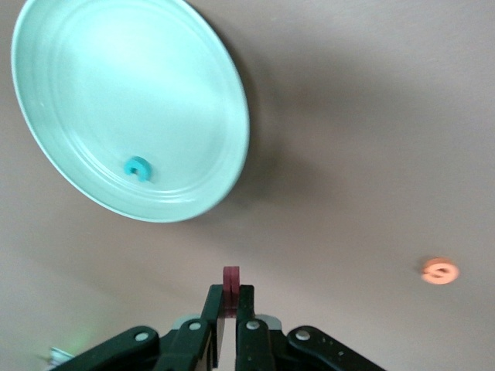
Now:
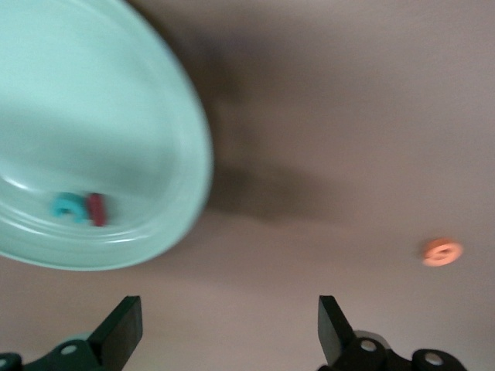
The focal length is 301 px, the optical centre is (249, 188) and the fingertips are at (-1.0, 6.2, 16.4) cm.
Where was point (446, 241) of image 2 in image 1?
[445, 261]
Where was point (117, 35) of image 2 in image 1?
[199, 46]
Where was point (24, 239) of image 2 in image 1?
[102, 187]
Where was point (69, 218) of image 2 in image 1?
[135, 177]
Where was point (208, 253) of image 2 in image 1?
[232, 228]
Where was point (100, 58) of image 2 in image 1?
[184, 60]
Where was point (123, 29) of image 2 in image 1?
[204, 43]
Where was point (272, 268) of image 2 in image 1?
[283, 252]
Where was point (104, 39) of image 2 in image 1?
[190, 48]
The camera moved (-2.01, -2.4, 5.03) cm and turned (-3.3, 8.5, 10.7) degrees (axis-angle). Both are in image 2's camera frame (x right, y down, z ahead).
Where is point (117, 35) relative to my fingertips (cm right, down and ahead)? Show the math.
Same point in image 1: (199, 46)
Lens distortion: small
With the camera's turn undone = (199, 46) rotated by (3.3, -8.5, -10.7) degrees = (120, 34)
Disparity in x = 120 − 117 = 3 px, too small to triangulate
Depth by eye ≈ 15.2 cm
Right of the camera ≈ -6.8 cm
Down from the camera ≈ -7.9 cm
From the fingertips = (right, down, depth) − fingertips = (-6.8, -7.9, 15.2) − (-1.0, 6.2, 16.4) = (-5.8, -14.1, -1.2) cm
Would closing now pinch that exact spot? no
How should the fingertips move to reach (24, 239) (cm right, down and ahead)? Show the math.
Same point in image 1: (102, 187)
Lens distortion: small
With the camera's turn undone = (102, 187) rotated by (3.3, -8.5, -10.7) degrees = (43, 203)
Disparity in y = 203 − 239 = -36 px
Pixels from centre = 203 − 188 = 15 px
Depth = (focal length × move down − pixels from centre × move ahead) / disparity = (301 × (-2.4) − 15 × 5.03) / (-36) = (-722.4 − 75.45) / (-36) = -797.85 / (-36) = 22.2 cm
Right of the camera ≈ -16.9 cm
Down from the camera ≈ 3.8 cm
From the fingertips = (right, down, depth) − fingertips = (-16.9, 3.8, 22.2) − (-1.0, 6.2, 16.4) = (-15.9, -2.4, 5.8) cm
Would closing now pinch that exact spot? no
